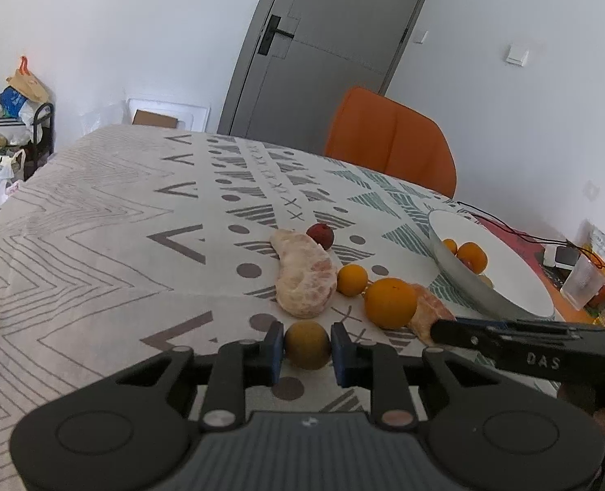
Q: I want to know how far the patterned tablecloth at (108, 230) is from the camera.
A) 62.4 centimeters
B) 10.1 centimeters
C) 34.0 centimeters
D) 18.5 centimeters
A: D
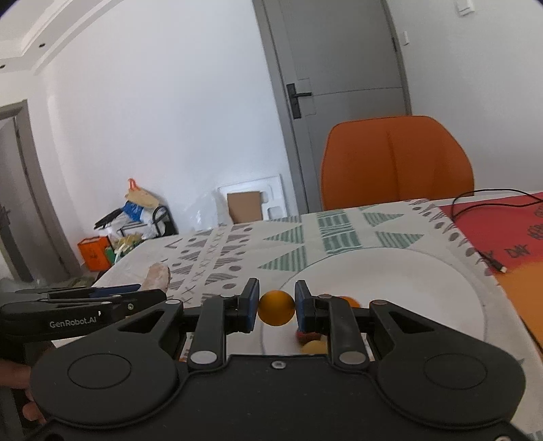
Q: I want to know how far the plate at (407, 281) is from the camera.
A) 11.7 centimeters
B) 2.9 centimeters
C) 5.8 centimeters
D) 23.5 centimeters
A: D
